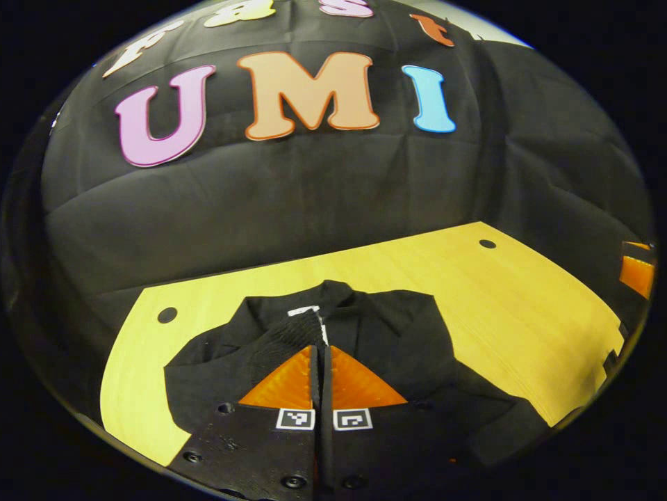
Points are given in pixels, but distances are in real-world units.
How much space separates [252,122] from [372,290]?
19.01 inches

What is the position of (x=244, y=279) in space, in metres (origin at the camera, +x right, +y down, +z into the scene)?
(-0.200, 0.073, 0.460)

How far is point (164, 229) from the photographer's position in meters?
0.43

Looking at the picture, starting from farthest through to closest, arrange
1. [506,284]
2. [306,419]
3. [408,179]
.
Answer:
[408,179]
[506,284]
[306,419]

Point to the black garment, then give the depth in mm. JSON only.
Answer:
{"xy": [394, 334], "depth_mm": 283}

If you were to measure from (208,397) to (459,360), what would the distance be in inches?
13.03

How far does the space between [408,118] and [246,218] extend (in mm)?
518

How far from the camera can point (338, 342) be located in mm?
274

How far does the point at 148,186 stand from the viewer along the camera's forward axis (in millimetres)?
371

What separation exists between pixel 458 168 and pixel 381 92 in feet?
1.11

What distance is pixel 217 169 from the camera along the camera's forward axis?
1.374ft

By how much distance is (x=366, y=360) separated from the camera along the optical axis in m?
0.24

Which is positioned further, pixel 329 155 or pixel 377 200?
pixel 377 200

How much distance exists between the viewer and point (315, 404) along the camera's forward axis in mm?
74

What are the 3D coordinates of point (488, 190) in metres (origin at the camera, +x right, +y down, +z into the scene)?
(0.547, -0.239, 0.604)

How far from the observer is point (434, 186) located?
566mm

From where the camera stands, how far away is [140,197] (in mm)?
373
